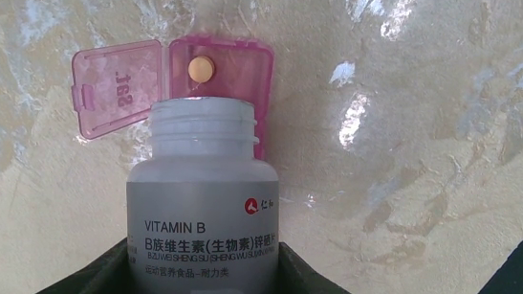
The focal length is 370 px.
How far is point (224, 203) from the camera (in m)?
0.103
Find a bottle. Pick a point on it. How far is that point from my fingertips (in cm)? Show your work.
Where the fingertips would meet: at (206, 243), depth ≈ 14.8 cm
Bottle: at (203, 200), depth ≈ 10.1 cm
Ahead = object depth - fingertip depth = 10.1 - 14.8 = -4.7 cm
Right of the fingertips ≈ 0.2 cm
Down from the fingertips ≈ -1.9 cm
Total distance = √(ahead² + right² + down²) = √((-4.7)² + 0.2² + (-1.9)²) = 5.1 cm
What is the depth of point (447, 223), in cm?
17.5
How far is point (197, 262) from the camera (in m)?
0.102
